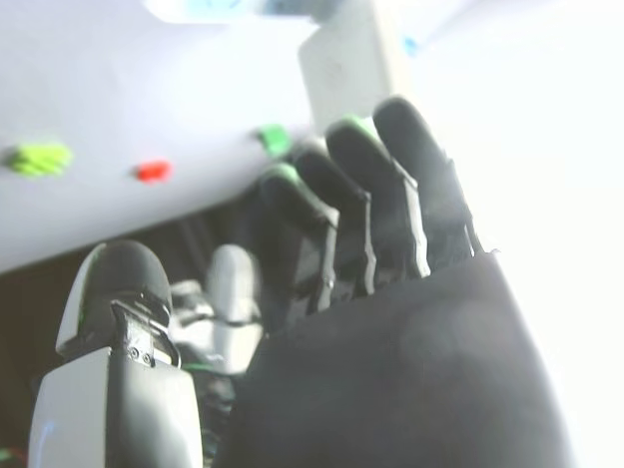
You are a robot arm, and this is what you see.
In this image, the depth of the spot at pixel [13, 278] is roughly 23.9in.
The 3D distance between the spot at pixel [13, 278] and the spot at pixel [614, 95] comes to 38.1in.
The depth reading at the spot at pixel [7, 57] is 7.5in.
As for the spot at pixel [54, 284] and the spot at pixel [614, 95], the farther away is the spot at pixel [54, 284].
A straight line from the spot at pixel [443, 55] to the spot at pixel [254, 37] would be 12.3in long.
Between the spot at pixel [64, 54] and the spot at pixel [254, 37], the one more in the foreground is the spot at pixel [64, 54].
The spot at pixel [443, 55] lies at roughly 18.3in from the camera.
